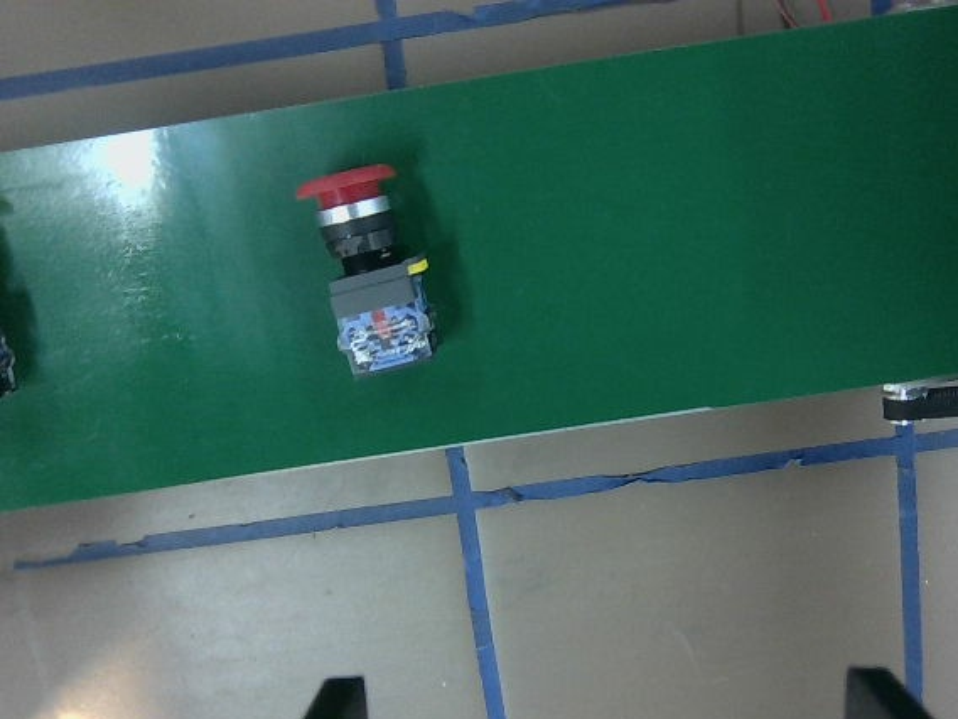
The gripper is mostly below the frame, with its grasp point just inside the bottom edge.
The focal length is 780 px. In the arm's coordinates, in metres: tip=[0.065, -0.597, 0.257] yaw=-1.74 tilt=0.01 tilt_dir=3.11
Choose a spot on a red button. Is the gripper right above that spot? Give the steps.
Red button: pixel (373, 279)
Going straight down, the gripper lands at: (565, 453)
Offset right in the picture ≈ -0.077 m
Offset up in the picture ≈ 0.090 m
Picture right, in the arm's axes = (cos(yaw), sin(yaw)) = (cos(-1.74), sin(-1.74)) = (-0.168, -0.986)
Picture up, in the arm's axes = (-sin(yaw), cos(yaw)) = (0.986, -0.168)
Move = offset right × picture right + offset up × picture up = -0.077 × (-0.168, -0.986) + 0.090 × (0.986, -0.168) = (0.102, 0.061) m
Goal = tip + move = (0.065, -0.597) + (0.102, 0.061) = (0.167, -0.536) m
Length of the move = √(0.102² + 0.061²) = 0.119 m
Lined up (within 0.02 m)? 0.119 ≥ 0.02, so no
